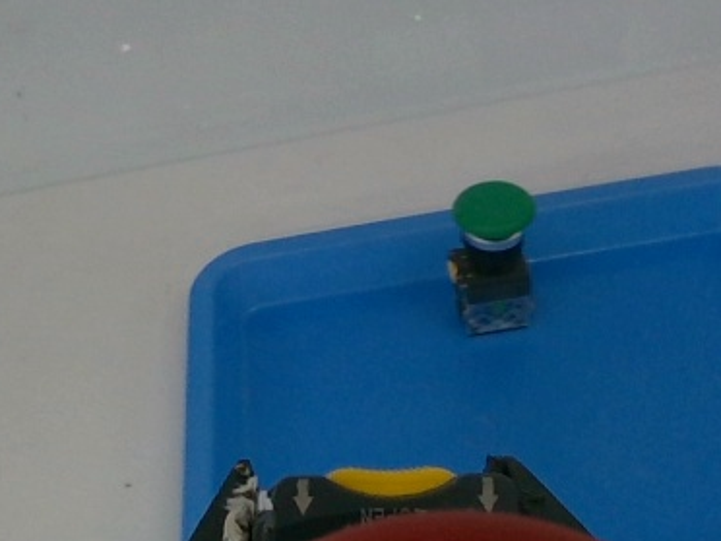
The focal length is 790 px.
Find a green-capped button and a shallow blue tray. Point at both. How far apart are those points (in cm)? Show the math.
Green-capped button: at (493, 208), depth ≈ 35.8 cm
Shallow blue tray: at (704, 386), depth ≈ 36.2 cm
Difference in the image plane ≈ 12.9 cm
Depth difference = 36.2 - 35.8 = 0.4 cm
Distance = sqrt(difference in the image plane^2 + depth difference^2) = sqrt(12.9^2 + 0.4^2) = 12.9 cm
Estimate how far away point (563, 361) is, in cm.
38.3
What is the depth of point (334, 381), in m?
0.40
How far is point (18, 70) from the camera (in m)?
0.55
